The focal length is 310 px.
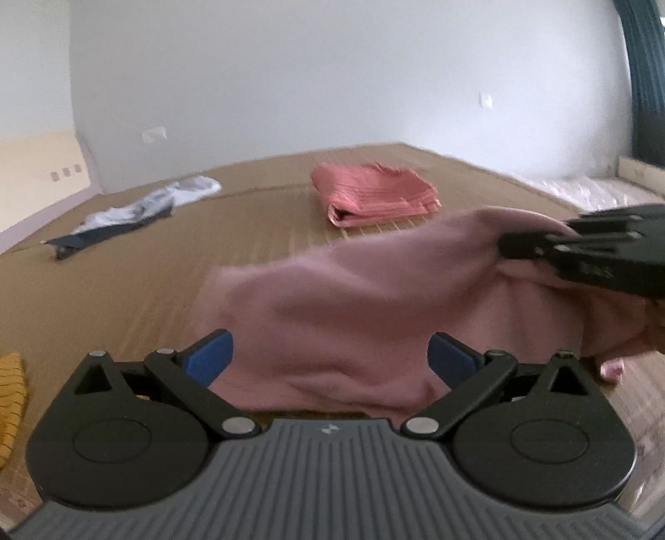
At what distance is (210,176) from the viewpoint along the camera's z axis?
1340 millimetres

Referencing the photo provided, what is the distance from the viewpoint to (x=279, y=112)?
5.375 feet

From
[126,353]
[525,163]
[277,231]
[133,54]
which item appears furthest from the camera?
[525,163]

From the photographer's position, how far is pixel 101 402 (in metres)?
0.06

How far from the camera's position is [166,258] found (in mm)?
521

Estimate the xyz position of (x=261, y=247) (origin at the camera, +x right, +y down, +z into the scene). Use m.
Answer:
(-0.119, -0.029, 0.507)

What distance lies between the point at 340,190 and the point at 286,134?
132.0cm

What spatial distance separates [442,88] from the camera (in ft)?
5.34

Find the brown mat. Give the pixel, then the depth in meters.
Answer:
(124, 290), 0.424 meters

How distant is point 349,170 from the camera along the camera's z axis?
2.216 feet

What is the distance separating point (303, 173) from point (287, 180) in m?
0.12

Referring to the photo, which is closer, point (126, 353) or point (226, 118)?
point (126, 353)

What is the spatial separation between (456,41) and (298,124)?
1168 mm

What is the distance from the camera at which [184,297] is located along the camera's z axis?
387 mm

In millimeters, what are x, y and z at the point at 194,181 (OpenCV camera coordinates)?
(-498, -300, 1014)

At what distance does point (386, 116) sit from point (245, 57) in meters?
0.92

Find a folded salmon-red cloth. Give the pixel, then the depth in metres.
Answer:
(374, 195), 0.582 metres

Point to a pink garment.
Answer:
(353, 316)

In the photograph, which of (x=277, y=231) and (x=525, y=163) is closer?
(x=277, y=231)

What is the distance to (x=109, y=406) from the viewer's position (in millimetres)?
56
